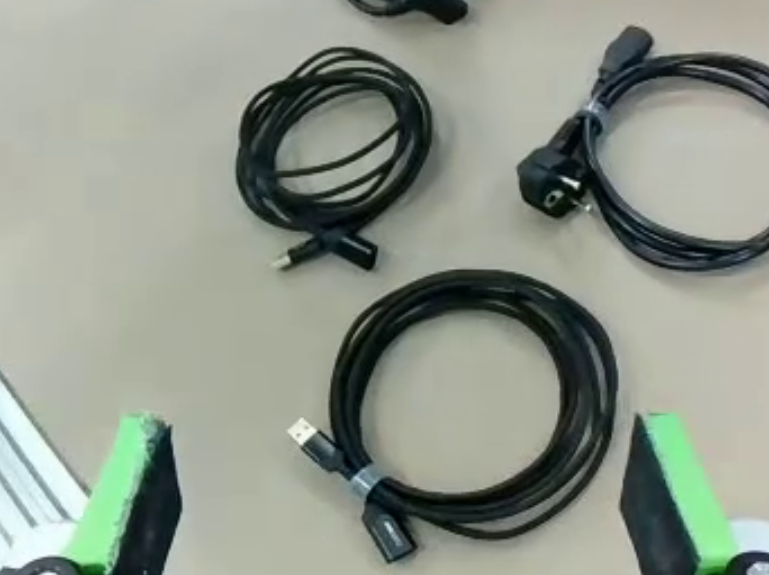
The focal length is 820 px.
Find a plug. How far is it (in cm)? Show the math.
Pixel: (554, 176)
Edge pixels: (518, 165), (580, 196)
Apparent size = √((580 − 518)² + (196 − 165)²) = 69 px
Physical size ≈ 4.1 cm
Distance from the camera = focal length × physical size ÷ apparent size = 820 × 4.1 ÷ 69 = 48.7 cm
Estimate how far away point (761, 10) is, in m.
0.517
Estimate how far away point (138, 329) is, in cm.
52.7
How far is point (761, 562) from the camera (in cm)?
10.5
